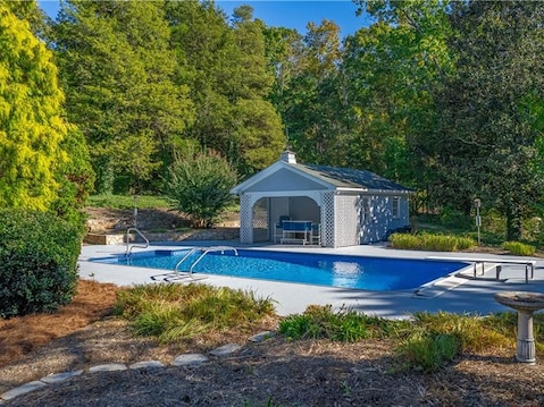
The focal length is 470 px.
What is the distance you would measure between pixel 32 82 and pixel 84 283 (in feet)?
12.8

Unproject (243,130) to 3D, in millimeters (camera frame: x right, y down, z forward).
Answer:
(-1794, -4667, 30113)

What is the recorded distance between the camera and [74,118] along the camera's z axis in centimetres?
2626

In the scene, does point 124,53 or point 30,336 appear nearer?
point 30,336

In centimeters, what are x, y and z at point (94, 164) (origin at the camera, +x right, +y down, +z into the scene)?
(-980, -214, 2662)

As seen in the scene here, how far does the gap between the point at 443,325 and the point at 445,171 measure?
15.1 metres

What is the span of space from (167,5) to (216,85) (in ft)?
24.6

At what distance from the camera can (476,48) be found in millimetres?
18265

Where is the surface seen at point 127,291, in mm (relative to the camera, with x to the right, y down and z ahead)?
(-2185, 1349, 7258)

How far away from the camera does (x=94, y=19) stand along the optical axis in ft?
87.6

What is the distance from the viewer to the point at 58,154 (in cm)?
948

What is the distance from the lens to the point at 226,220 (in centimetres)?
2398

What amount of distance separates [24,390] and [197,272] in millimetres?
7689

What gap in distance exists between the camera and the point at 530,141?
16.5 meters

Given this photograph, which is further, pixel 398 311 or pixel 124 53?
pixel 124 53

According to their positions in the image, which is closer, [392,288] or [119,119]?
[392,288]

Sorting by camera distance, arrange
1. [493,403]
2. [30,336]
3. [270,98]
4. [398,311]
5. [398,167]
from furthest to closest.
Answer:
[270,98], [398,167], [398,311], [30,336], [493,403]

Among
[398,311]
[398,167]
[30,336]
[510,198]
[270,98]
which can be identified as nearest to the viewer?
[30,336]

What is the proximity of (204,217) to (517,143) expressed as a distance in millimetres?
13461

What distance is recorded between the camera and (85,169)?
12.7 metres

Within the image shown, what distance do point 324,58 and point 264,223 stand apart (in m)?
21.4

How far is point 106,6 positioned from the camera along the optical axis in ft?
94.3

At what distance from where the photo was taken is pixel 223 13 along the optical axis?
37.9 metres
